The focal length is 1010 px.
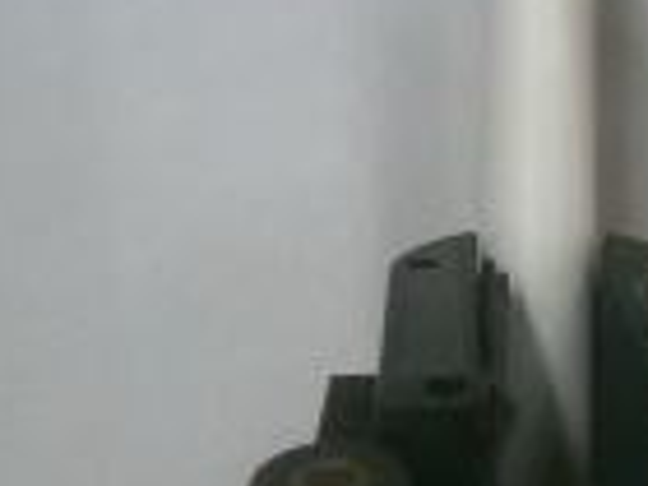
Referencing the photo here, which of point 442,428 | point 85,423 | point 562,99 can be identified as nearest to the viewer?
point 442,428

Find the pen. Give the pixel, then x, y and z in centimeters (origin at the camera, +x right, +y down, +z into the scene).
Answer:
(539, 67), at (2.2, -1.8, 10.0)

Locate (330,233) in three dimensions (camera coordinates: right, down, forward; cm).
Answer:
(0.1, -0.1, 13.9)

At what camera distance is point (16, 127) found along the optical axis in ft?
0.483

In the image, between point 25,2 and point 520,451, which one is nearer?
point 520,451

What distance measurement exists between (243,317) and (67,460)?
0.094 feet

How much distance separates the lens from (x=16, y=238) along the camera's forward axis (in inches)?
5.59

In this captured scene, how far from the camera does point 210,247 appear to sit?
140 mm

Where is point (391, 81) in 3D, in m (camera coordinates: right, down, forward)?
(0.010, -0.023, 0.145)

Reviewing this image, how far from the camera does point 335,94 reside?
0.145 metres

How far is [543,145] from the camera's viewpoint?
0.096 m

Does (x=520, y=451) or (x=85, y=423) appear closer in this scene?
(x=520, y=451)

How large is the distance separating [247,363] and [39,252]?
32mm

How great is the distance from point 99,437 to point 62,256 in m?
0.025

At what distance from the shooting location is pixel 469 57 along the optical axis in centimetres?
14.5

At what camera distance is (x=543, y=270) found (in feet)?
0.311

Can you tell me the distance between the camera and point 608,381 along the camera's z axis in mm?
88

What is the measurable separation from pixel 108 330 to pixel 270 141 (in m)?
0.034
